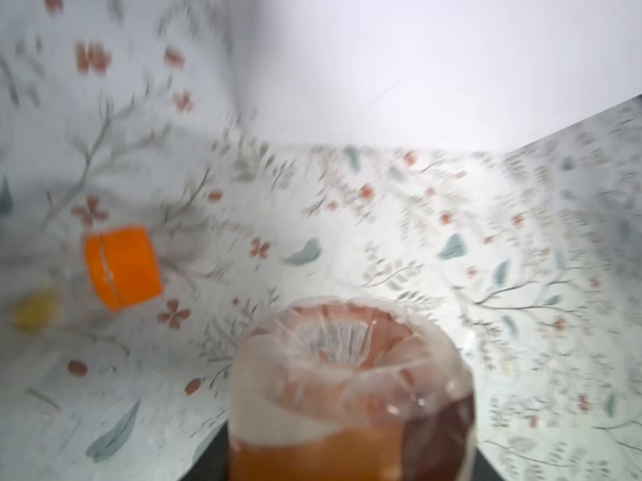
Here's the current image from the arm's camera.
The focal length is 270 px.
1. How much more distant than the orange-capped bottle at (122, 267) is the spot at pixel (78, 120), in centimeters?
4.2
2. Give the depth of the spot at pixel (395, 128) relative to the camera. Answer in centimeters.
17.5
3. Checking: how far is the spot at pixel (607, 315) from the spot at pixel (488, 386), in centimeters?
20.9
4. For this image, determine the depth of the spot at pixel (607, 315). Answer in centimeters.
28.7
5. Tell me how much more distant the spot at pixel (599, 203) is than the spot at pixel (161, 256). Answer in centimeters.
17.0
6. Which of the spot at pixel (488, 386) or the spot at pixel (177, 105) is the shorter distance from the camera?
spot at pixel (177, 105)
7. What is the direct line distance between the orange-capped bottle at (122, 267) and the spot at pixel (78, 120), in centimeters?
9.4
